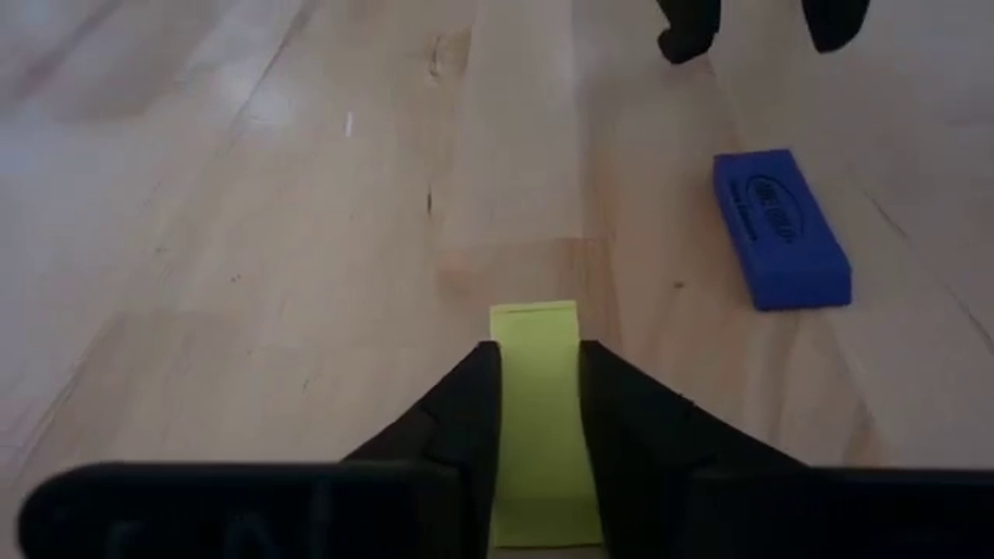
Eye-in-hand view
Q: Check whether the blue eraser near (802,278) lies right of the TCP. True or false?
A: True.
